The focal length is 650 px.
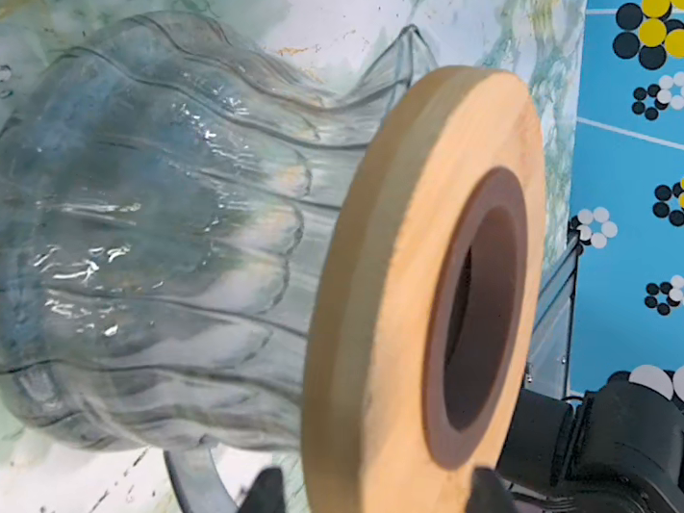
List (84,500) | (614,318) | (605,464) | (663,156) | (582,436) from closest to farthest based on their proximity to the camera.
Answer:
(84,500) → (605,464) → (582,436) → (663,156) → (614,318)

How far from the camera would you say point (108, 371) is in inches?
5.67

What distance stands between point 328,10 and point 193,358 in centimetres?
16.4

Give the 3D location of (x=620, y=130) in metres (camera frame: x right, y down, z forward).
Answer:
(0.314, -0.134, 0.698)

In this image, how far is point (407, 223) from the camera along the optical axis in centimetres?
10.3

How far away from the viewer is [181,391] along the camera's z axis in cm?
14.2

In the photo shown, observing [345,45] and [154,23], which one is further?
[345,45]

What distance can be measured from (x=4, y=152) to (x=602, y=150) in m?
0.689

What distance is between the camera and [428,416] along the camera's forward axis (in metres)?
0.122

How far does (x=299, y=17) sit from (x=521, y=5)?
0.278 meters

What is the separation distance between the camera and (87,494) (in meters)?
0.208

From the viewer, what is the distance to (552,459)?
473 mm

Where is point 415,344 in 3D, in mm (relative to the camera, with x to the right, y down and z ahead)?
(13, 13, 114)

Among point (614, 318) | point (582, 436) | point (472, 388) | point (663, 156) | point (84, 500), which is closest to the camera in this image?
point (472, 388)

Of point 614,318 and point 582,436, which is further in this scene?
point 614,318

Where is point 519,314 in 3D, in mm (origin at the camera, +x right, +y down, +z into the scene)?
(46, 12, 168)

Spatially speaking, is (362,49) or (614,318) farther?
(614,318)

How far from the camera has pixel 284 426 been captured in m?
0.136

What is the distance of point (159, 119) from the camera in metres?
0.140

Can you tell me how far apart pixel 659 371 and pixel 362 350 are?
2.500 ft

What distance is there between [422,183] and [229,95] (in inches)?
2.33

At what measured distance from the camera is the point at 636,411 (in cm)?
45.4

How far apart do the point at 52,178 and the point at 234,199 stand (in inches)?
1.59
